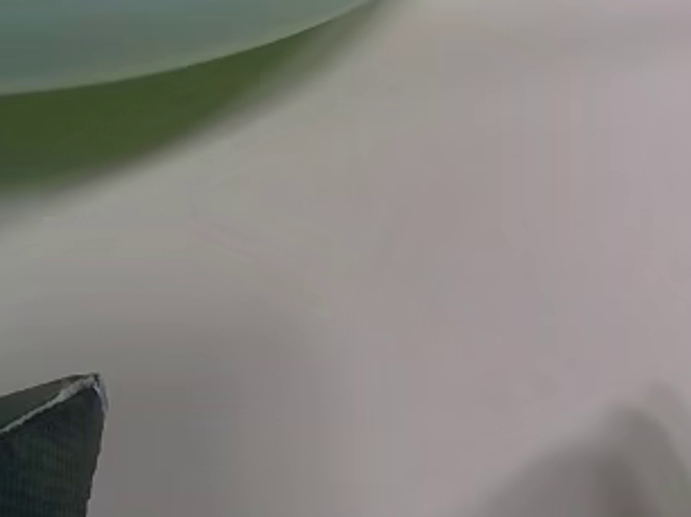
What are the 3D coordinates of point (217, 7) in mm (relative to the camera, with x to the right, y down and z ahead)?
(-15, -29, 105)

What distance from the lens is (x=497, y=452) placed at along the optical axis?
0.114 m

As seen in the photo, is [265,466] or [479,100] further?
[479,100]

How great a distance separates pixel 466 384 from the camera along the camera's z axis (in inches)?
4.73

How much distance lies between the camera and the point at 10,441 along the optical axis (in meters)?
0.076

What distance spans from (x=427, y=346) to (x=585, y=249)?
2.9cm

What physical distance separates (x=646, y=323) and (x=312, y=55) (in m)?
0.078

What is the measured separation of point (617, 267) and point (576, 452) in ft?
0.103

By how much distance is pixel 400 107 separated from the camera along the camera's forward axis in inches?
6.11

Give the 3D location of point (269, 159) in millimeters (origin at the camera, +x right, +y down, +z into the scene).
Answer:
(-12, -16, 148)

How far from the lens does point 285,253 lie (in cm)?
13.5

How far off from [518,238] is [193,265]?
49 millimetres

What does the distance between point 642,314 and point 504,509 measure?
36 millimetres

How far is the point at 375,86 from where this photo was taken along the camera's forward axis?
0.521 ft

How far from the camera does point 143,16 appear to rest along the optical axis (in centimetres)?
10.0

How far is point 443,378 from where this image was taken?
121mm

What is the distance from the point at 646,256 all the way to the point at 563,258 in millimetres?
12

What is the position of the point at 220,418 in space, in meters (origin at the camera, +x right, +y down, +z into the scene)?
(-0.017, 0.021, 0.117)

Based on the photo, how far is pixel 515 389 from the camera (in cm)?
11.9

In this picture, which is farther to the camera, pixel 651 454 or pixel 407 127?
pixel 407 127
